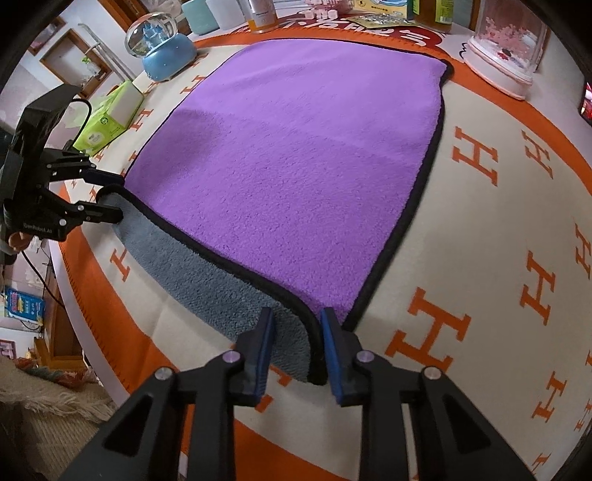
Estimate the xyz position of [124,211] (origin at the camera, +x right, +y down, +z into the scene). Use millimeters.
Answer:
(-177, -44, 181)

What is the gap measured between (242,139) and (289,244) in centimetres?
10.7

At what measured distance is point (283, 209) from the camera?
151 mm

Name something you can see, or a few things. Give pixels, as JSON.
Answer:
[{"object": "pink-based dome", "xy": [507, 48]}]

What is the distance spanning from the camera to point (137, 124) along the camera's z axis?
0.25 metres

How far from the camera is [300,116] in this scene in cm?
16.7

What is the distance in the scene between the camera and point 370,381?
0.07 meters

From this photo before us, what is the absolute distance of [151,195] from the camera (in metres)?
0.19

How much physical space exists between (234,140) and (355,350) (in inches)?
7.26

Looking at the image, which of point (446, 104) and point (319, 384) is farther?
point (446, 104)

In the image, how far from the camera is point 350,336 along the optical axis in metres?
0.09

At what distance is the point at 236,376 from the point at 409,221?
129 millimetres

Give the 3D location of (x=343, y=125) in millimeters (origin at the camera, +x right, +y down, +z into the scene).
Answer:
(37, -103, 156)

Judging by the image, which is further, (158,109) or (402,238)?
(158,109)

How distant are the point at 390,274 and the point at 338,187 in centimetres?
6.6

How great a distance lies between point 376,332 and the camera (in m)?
0.12

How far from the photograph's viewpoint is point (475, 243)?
0.395 ft
